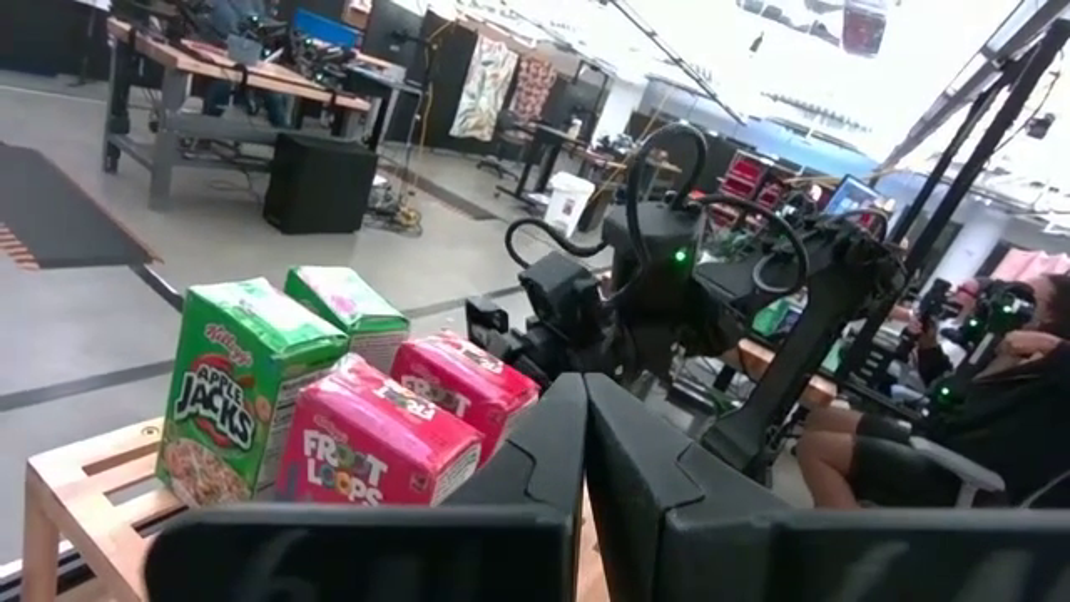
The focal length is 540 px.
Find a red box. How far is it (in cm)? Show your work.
Location: (380, 450)
Edge pixels: (293, 425), (480, 438)
Span in pixels = √((480 - 293)² + (438 - 425)²) = 187 px
Actual span ≈ 8.1 cm
Depth = focal length × actual span / span in pixels = 540 × 8.1 / 187 = 23.4 cm
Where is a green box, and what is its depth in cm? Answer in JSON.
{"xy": [258, 348], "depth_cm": 25.0}
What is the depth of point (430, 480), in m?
0.21
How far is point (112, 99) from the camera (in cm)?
300.5
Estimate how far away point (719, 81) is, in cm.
475.6
